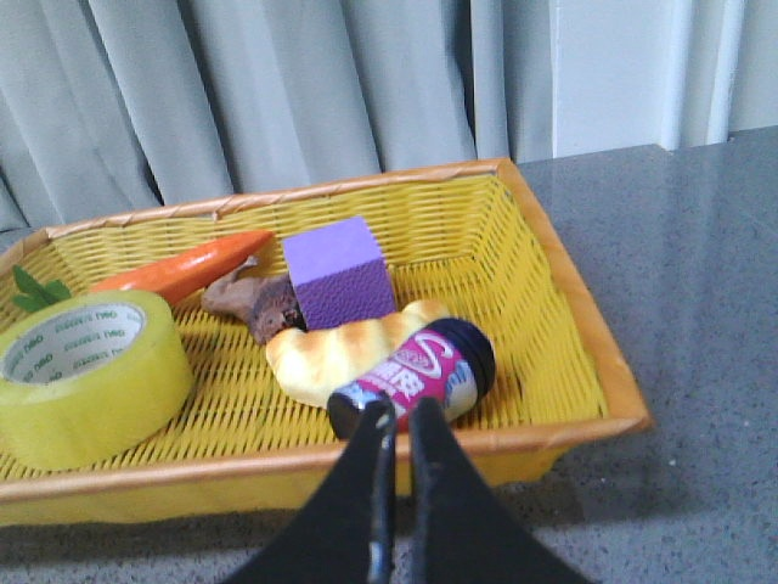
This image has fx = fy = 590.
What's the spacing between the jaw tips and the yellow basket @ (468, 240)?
34.8 centimeters

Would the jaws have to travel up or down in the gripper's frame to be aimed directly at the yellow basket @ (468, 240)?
Down

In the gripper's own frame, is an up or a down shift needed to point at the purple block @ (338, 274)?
Down

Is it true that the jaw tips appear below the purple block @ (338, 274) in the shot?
Yes

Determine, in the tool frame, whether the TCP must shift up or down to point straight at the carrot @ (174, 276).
Down

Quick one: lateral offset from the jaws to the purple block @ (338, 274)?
Left 3.1 centimeters

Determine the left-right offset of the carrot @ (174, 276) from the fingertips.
Left 15.7 centimeters

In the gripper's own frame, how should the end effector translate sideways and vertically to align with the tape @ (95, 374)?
Left 16.0 centimeters and down 9.2 centimeters

